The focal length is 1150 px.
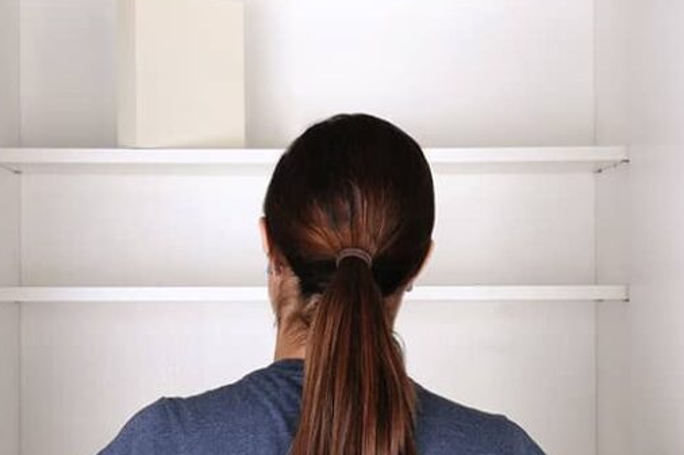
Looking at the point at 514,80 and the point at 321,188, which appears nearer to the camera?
the point at 321,188

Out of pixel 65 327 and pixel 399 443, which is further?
pixel 65 327

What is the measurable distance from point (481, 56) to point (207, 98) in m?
0.53

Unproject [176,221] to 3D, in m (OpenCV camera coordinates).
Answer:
(-0.28, -0.01, 1.96)

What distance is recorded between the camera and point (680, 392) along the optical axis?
4.99ft

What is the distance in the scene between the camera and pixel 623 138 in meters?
1.83

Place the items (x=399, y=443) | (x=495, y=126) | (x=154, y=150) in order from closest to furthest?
(x=399, y=443), (x=154, y=150), (x=495, y=126)

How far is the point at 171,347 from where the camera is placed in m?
1.96

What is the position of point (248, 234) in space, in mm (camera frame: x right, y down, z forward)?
(-162, 13, 1973)

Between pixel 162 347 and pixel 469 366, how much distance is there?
53cm

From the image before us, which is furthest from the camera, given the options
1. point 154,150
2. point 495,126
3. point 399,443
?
point 495,126

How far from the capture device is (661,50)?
164 cm

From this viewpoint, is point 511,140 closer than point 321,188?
No

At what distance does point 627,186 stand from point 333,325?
95 centimetres

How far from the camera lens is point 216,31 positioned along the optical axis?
5.82 ft

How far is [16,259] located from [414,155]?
3.60 feet

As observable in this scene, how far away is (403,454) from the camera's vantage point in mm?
988

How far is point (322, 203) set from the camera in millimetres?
1003

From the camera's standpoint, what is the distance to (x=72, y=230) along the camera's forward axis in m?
1.95

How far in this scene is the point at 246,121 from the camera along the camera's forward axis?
1.99 meters

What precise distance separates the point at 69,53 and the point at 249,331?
570 mm

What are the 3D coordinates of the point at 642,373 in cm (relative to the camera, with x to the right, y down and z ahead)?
(45, 22, 172)

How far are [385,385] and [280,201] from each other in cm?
19
